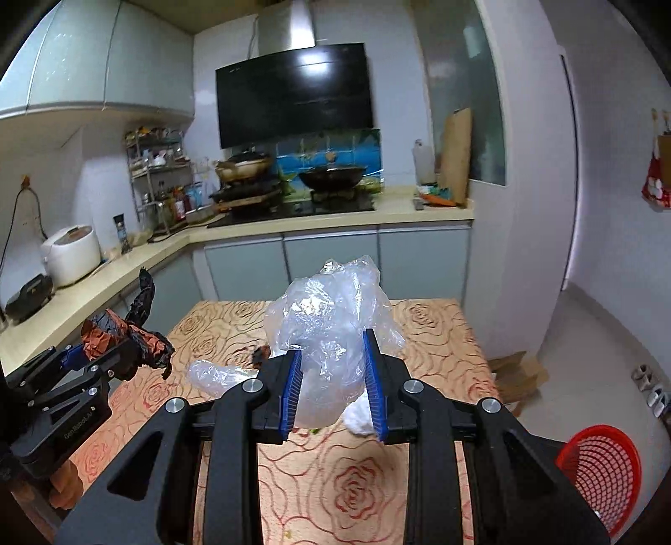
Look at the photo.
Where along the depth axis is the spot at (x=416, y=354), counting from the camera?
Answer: approximately 0.395 m
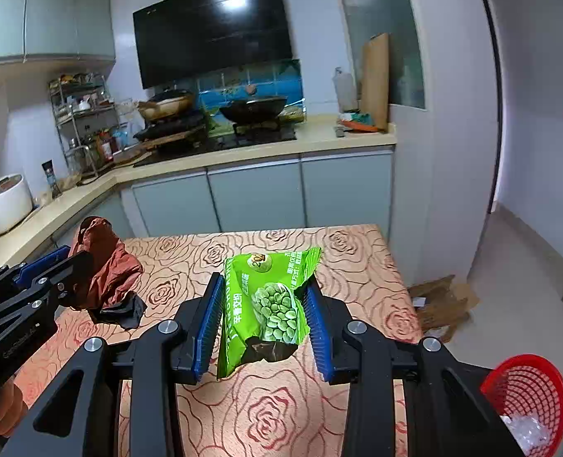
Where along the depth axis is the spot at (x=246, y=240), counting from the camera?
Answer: approximately 0.552 m
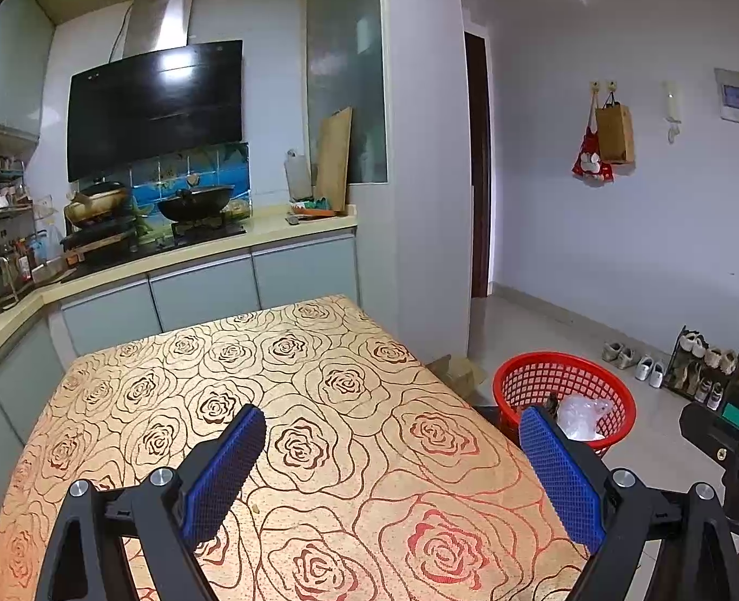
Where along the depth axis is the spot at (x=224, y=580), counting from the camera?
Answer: approximately 0.169 m
